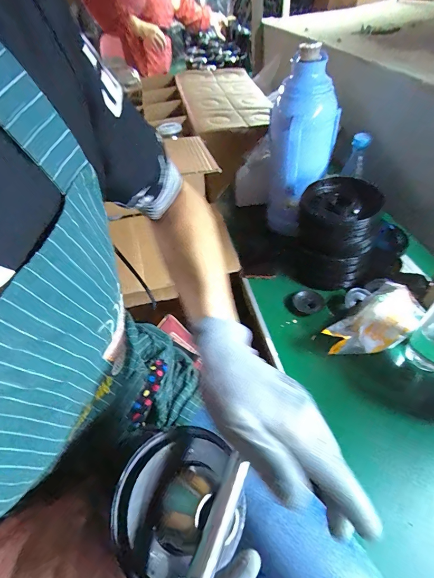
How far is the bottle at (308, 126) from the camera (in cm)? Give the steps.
Edge pixels: (316, 41), (286, 235)
True span: about 41.7 cm
Span in the image = sqrt((316 - 286)^2 + (235 - 41)^2) = 196 px
Focal length: about 310 px
Depth = focal length * true span / span in the image = 310 * 41.7 / 196 = 66.0 cm
